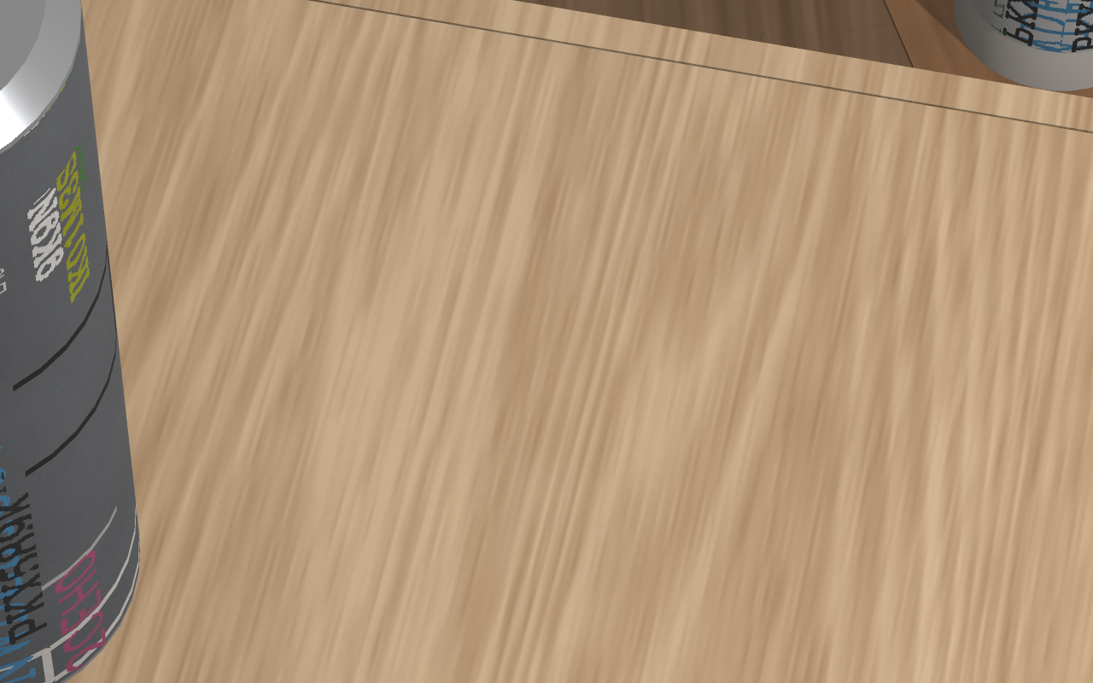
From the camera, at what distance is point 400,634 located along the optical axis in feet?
2.22

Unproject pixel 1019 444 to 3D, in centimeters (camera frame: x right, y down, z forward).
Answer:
(7.1, 1.5, 69.8)

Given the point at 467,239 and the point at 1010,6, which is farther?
the point at 1010,6

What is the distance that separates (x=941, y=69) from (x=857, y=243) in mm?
416

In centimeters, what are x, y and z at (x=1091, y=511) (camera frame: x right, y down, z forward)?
(8.1, 2.5, 69.2)

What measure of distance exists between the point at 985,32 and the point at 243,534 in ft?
1.54

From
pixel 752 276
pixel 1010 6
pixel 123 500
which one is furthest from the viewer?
pixel 1010 6

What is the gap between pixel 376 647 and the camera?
0.68 metres

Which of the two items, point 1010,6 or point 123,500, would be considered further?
point 1010,6

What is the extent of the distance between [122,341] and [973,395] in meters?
0.13

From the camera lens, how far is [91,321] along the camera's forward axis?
24.14 inches

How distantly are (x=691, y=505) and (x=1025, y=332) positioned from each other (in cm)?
6.1

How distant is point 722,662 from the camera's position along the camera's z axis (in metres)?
0.68

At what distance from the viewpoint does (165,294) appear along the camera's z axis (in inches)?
28.02

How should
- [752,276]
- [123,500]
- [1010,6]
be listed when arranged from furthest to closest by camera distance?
[1010,6] → [752,276] → [123,500]

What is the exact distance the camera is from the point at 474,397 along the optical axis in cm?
70.2

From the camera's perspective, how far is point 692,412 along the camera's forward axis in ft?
2.30

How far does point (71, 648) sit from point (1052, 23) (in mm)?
496

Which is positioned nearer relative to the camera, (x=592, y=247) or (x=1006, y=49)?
(x=592, y=247)

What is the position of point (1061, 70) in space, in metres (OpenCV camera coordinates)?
(0.124, -0.065, 1.119)

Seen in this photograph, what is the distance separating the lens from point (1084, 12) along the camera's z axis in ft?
3.61

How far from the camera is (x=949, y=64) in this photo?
44.48 inches

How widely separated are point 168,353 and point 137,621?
0.05 m
